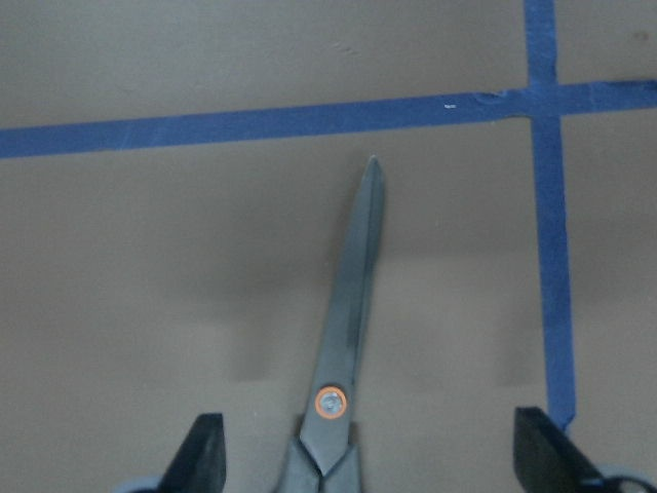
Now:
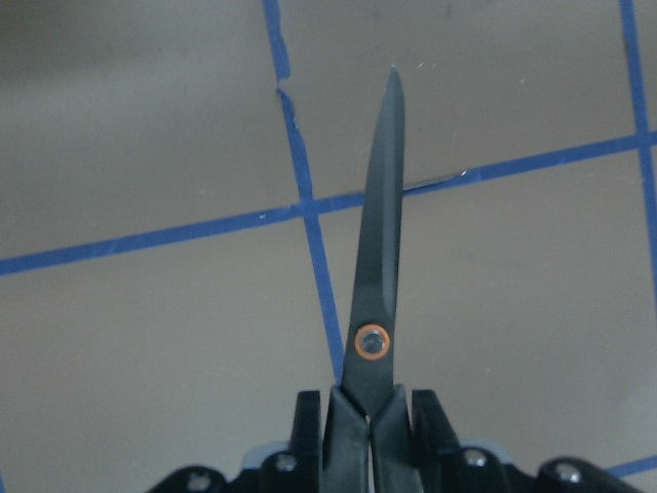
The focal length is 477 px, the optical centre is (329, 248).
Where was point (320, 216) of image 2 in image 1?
[565, 119]
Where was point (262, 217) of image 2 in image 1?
[449, 107]
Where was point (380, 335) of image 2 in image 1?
moved
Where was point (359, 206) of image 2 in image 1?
[646, 109]
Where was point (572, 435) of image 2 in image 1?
out of view
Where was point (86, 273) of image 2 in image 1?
[106, 177]
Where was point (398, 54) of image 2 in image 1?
out of view
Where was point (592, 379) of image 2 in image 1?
out of view
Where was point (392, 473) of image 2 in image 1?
moved
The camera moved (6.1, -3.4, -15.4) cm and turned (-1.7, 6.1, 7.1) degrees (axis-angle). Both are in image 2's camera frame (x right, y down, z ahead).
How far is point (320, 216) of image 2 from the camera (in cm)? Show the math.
Same point in image 1: (565, 119)
Lens distortion: small
Corrected for the turn = (565, 119) rotated by (1.7, -6.1, -7.1) degrees = (489, 85)
Disparity in x = 489 - 320 = 169 px
Pixels from centre = 489 - 329 = 160 px
Depth = (focal length · move right - pixels from centre · move ahead) / disparity = (477 · 6.1 - 160 · (-15.4)) / 169 = (2909.7 - (-2464)) / 169 = 5373.7 / 169 = 31.8 cm
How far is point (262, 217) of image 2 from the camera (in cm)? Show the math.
Same point in image 1: (449, 107)
Lens distortion: small
Corrected for the turn = (449, 107) rotated by (1.7, -6.1, -7.1) degrees = (378, 84)
Disparity in y = 84 - 217 = -133 px
Pixels from centre = 84 - 248 = -164 px
Depth = (focal length · move down - pixels from centre · move ahead) / disparity = (477 · (-3.4) - (-164) · (-15.4)) / (-133) = (-1621.8 - 2525.6) / (-133) = -4147.4 / (-133) = 31.2 cm
